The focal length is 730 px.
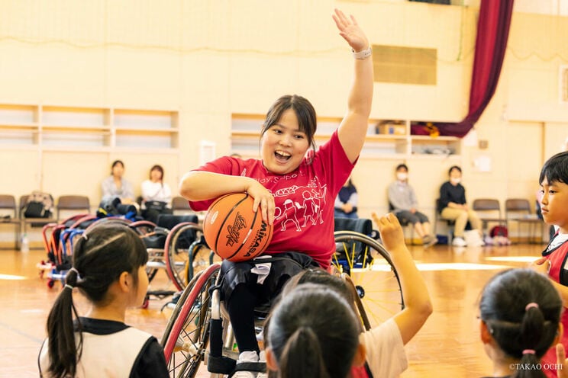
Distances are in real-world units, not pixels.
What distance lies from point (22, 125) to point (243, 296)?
8.40 meters

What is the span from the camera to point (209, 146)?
1044cm

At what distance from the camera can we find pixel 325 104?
11.0m

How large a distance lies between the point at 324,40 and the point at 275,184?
349 inches

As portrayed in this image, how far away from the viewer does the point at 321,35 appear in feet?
35.9

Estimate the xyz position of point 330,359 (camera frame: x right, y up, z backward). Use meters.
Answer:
(0.07, -0.26, -1.12)

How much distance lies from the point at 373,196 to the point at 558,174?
30.2 feet

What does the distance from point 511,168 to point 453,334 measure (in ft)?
27.5

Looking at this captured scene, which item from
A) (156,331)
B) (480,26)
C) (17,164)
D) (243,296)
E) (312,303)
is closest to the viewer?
(312,303)

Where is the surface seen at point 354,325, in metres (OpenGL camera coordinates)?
(0.11, -0.22, -1.15)

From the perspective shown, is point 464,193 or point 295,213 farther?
point 464,193

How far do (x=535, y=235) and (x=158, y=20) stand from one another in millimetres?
6889

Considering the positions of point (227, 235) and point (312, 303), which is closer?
point (312, 303)

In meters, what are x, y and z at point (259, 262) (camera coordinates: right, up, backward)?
(-0.07, -0.23, -2.25)

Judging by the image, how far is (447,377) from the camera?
320cm

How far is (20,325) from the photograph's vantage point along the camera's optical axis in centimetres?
432

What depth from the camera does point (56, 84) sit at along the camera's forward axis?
986 centimetres

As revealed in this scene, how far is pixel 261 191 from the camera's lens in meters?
2.27

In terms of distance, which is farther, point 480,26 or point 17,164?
point 480,26

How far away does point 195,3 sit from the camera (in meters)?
10.3

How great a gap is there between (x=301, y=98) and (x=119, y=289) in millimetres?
1115

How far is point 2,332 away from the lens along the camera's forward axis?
4102 mm

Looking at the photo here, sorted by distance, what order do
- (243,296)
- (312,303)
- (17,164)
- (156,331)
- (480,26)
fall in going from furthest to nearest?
(480,26) → (17,164) → (156,331) → (243,296) → (312,303)
